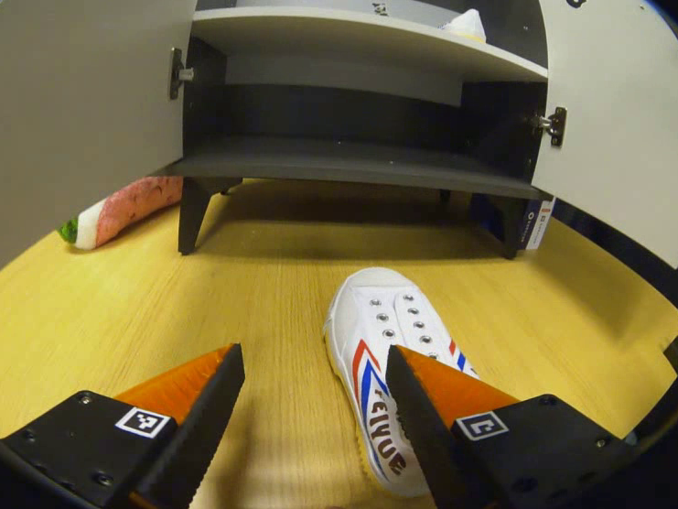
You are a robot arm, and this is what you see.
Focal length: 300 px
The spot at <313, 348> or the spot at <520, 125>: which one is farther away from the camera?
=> The spot at <520, 125>.
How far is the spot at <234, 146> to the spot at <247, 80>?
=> Approximately 19.8cm.
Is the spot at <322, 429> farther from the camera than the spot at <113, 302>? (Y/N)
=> N.
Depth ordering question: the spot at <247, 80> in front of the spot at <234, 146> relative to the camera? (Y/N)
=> N.
